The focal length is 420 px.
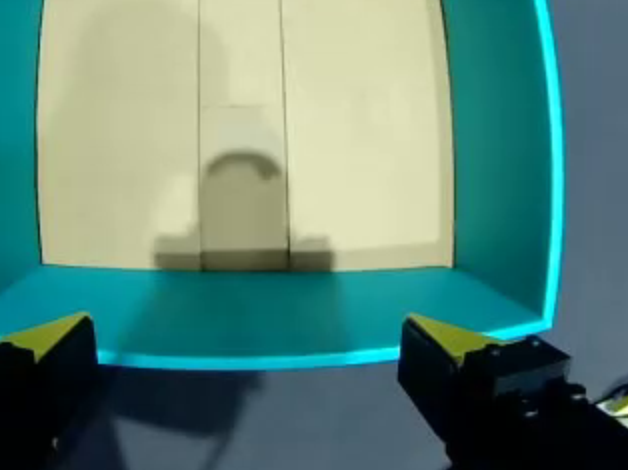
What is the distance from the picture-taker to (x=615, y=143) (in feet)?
1.246

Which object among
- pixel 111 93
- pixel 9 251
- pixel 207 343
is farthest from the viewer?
pixel 111 93

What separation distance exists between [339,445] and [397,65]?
354mm

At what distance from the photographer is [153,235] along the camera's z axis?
322 mm

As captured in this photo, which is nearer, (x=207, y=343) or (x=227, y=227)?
(x=207, y=343)

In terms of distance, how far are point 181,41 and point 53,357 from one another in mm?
289

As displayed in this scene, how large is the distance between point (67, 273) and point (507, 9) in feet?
1.260

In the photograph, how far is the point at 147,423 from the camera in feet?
1.159

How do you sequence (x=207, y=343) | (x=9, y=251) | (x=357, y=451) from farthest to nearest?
(x=357, y=451) → (x=9, y=251) → (x=207, y=343)

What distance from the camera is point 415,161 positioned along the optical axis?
342mm

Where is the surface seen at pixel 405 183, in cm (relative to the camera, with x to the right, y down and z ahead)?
(7.6, -4.2, 34.4)

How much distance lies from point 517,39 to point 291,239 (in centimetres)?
22.4

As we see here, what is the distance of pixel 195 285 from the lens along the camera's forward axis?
302 mm

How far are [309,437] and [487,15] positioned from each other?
391 mm

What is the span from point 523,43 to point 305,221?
21.0cm

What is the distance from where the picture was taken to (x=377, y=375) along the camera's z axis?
0.375 m

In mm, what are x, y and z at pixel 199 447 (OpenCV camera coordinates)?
(-104, 209, 364)

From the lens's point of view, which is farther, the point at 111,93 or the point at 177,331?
the point at 111,93

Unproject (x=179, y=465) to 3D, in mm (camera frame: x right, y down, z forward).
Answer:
(-126, 236, 365)

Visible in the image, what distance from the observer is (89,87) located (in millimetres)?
294

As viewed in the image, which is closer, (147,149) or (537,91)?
(537,91)

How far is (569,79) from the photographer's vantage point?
0.359 m

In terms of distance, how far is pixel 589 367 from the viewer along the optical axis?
0.424 metres
